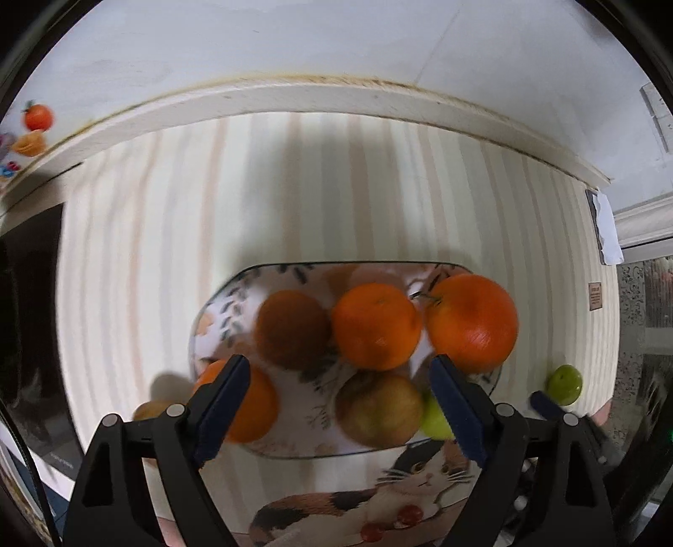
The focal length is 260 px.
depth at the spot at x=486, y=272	24.7 cm
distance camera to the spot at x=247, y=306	19.5 cm
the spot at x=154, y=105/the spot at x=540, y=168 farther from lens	the spot at x=540, y=168
